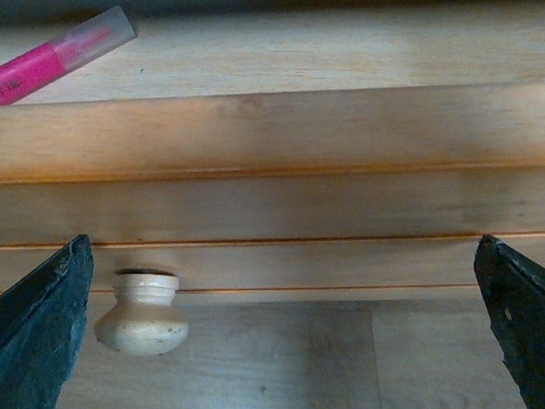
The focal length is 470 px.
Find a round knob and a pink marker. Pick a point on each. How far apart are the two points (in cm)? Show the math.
Round knob: at (143, 315), depth: about 10.8 cm
Pink marker: at (26, 75), depth: about 19.4 cm
Gap across the image: about 9.5 cm
Depth gap = 19.4 - 10.8 = 8.6 cm
Distance = sqrt(gap across the image^2 + depth gap^2) = sqrt(9.5^2 + 8.6^2) = 12.8 cm
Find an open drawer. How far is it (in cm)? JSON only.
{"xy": [248, 136], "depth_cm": 7.0}
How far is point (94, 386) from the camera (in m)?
0.421
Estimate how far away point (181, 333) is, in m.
0.109
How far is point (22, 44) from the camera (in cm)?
21.5
